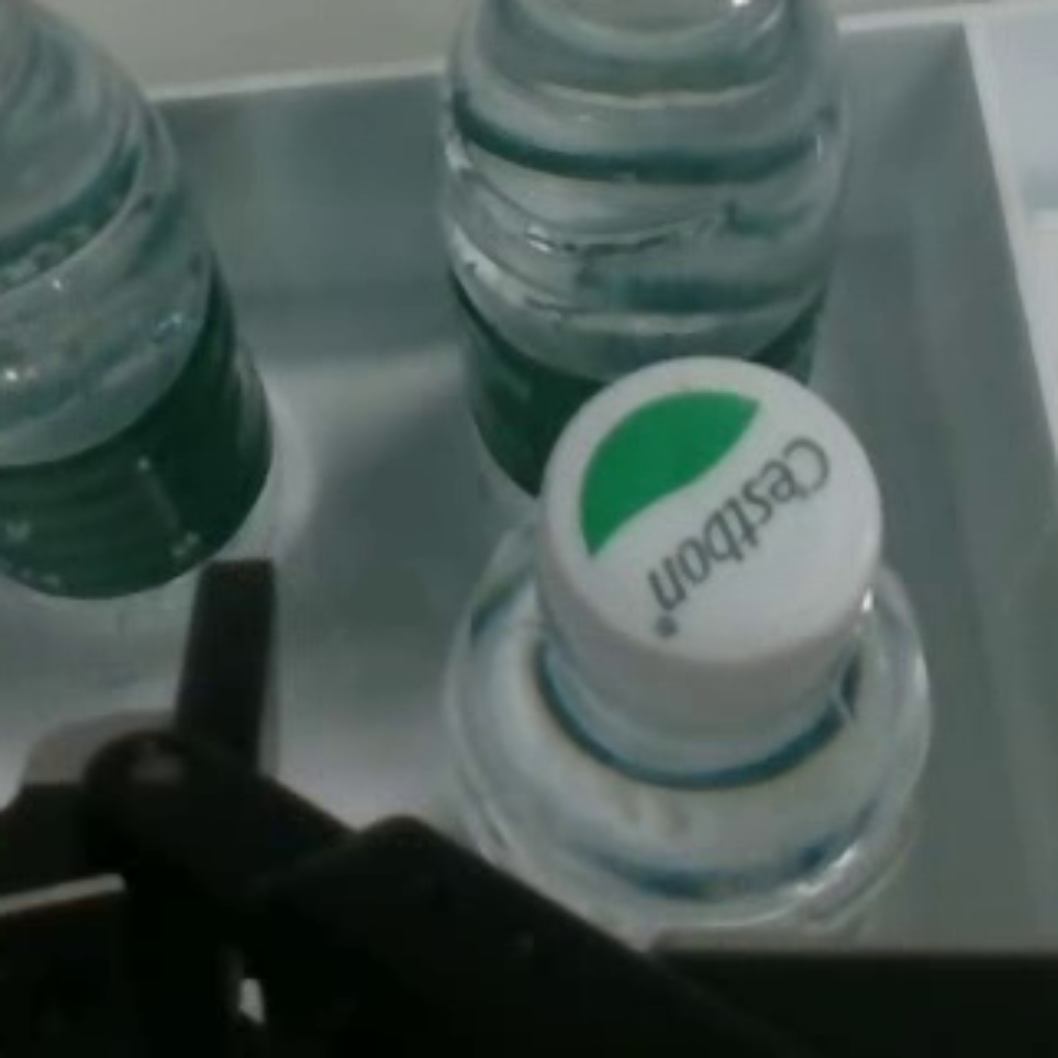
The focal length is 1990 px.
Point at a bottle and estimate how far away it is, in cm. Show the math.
Pixel: (644, 126)
Opposite edges: (445, 123), (837, 74)
Apparent size = sqrt((837 - 445)**2 + (123 - 74)**2) = 395 px
Physical size ~ 5.3 cm
Depth = focal length * physical size / apparent size = 1990 * 5.3 / 395 = 26.7 cm
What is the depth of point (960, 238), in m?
0.349
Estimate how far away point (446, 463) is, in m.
0.394
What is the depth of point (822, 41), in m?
0.262
